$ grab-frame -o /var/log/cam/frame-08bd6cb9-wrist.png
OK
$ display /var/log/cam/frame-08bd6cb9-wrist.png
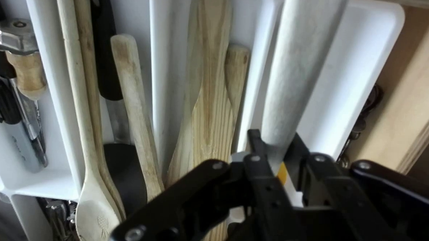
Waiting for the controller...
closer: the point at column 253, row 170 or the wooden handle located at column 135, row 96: The point at column 253, row 170.
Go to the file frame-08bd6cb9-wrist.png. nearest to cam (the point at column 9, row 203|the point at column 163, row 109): The point at column 163, row 109.
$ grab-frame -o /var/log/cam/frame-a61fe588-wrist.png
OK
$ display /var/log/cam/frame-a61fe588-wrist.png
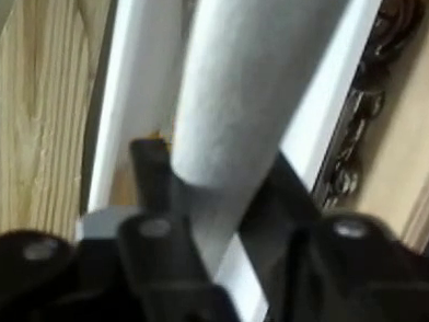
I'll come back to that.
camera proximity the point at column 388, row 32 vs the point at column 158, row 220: The point at column 158, row 220.
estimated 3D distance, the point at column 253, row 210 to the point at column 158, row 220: 3.8 cm.
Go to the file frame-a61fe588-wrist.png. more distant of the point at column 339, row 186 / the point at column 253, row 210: The point at column 339, row 186.
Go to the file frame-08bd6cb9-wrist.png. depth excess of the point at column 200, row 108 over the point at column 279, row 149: 11.5 cm.
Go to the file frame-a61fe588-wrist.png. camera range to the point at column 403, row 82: 37.9 cm.
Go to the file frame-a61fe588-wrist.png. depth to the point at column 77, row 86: 36.7 cm.
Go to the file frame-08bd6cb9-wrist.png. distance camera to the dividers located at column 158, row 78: 24.2 cm.
